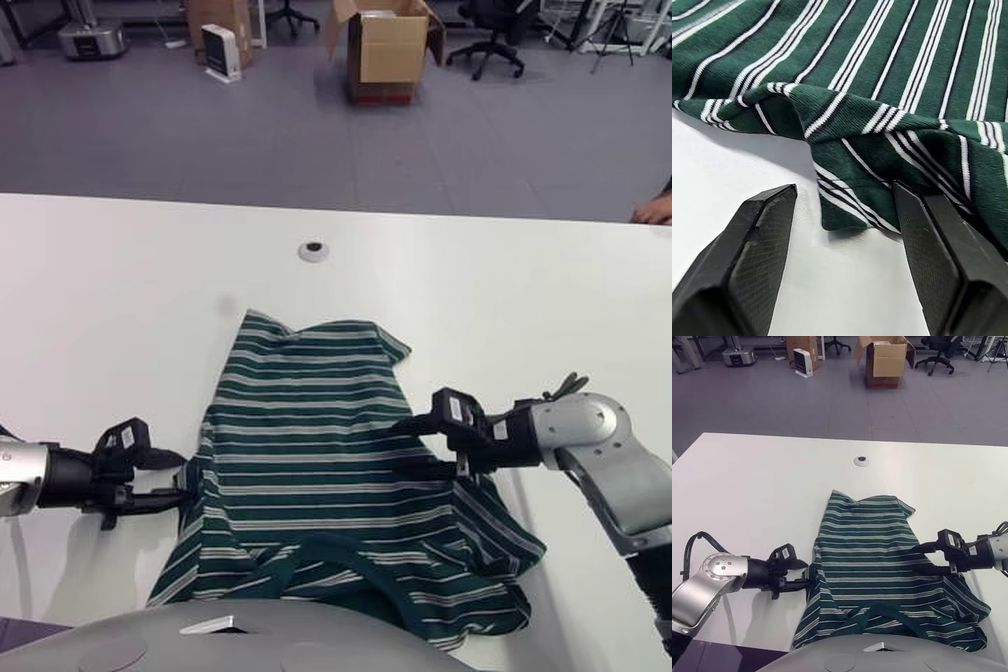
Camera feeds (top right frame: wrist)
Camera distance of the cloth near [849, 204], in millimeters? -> 92 millimeters
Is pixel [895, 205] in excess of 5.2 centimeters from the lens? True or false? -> true
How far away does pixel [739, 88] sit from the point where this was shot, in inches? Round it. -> 4 inches
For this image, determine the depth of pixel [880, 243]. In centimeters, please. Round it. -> 10 centimeters
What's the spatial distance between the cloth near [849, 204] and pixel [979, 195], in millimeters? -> 49 millimeters
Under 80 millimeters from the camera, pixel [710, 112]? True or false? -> false
